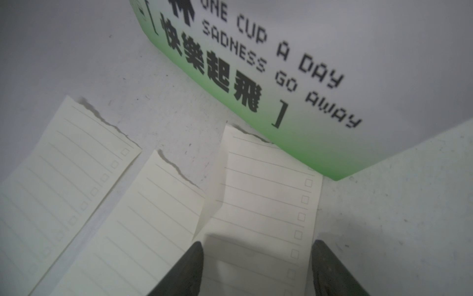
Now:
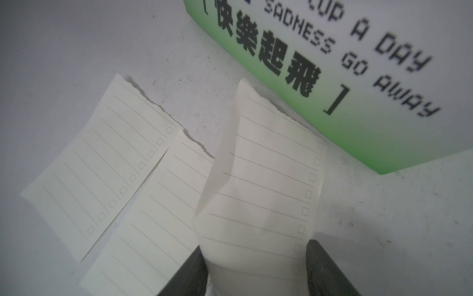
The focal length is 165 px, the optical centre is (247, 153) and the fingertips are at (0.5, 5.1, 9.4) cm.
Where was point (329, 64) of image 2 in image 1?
[267, 82]
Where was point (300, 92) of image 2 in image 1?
[249, 107]
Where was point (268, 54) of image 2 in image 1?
[215, 73]
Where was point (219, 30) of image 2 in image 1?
[170, 50]
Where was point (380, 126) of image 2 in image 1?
[320, 136]
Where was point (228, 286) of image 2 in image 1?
out of view
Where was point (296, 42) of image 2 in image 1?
[236, 62]
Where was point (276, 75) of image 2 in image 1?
[226, 92]
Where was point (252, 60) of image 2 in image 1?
[203, 78]
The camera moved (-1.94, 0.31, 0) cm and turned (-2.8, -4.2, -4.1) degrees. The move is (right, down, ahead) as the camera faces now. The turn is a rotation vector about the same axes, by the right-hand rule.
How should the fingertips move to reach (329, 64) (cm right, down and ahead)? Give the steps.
Match in image 1: (267, 82)
Lens distortion: small
With the camera's turn undone = (267, 82) rotated by (2.8, 4.2, 4.1) degrees = (286, 73)
Parallax in x = 286 − 329 = -43 px
Pixels from centre = 286 − 247 = 39 px
Depth = (focal length × move right − pixels from centre × move ahead) ÷ parallax = (165 × (-1.94) − 39 × 0) ÷ (-43) = (-320.1 − 0) ÷ (-43) = -320.1 ÷ (-43) = 7.4 cm
Right of the camera ≈ 3.7 cm
Down from the camera ≈ -3.8 cm
Offset = (right, down, depth) − fingertips = (3.7, -3.8, 7.4) − (0.5, 5.1, 9.4) = (3.2, -8.9, -2.0) cm
Is that point where the fingertips would close? no
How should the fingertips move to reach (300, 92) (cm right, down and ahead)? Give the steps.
Match in image 1: (249, 107)
Lens distortion: small
With the camera's turn undone = (249, 107) rotated by (2.8, 4.2, 4.1) degrees = (265, 99)
Parallax in x = 265 − 300 = -35 px
Pixels from centre = 265 − 247 = 18 px
Depth = (focal length × move right − pixels from centre × move ahead) ÷ parallax = (165 × (-1.94) − 18 × 0) ÷ (-35) = (-320.1 − 0) ÷ (-35) = -320.1 ÷ (-35) = 9.1 cm
Right of the camera ≈ 3.0 cm
Down from the camera ≈ -3.2 cm
Offset = (right, down, depth) − fingertips = (3.0, -3.2, 9.1) − (0.5, 5.1, 9.4) = (2.5, -8.3, -0.3) cm
Is that point where the fingertips would close? no
